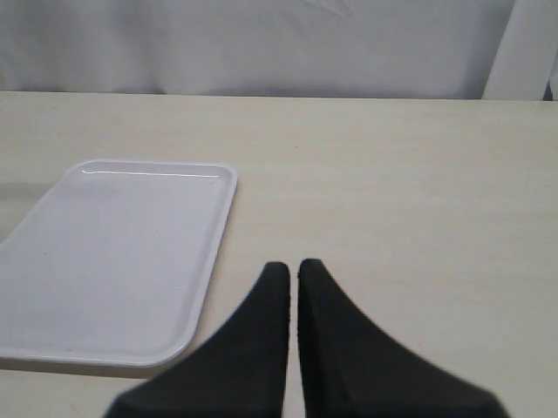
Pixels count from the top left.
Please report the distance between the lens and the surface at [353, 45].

Approximately 611 mm

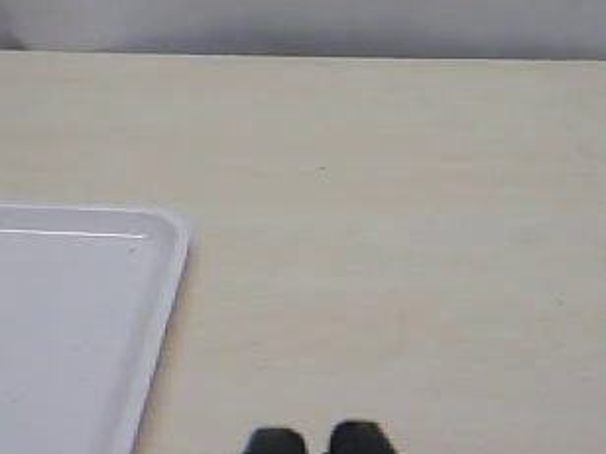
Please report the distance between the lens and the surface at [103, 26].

Approximately 671 mm

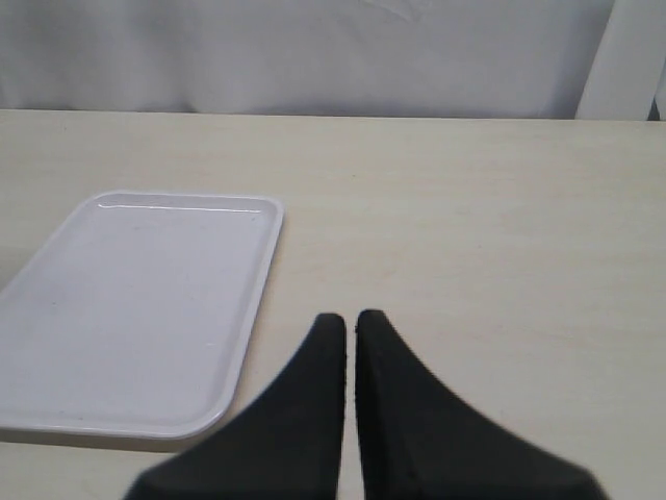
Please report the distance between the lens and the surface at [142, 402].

Approximately 319 mm

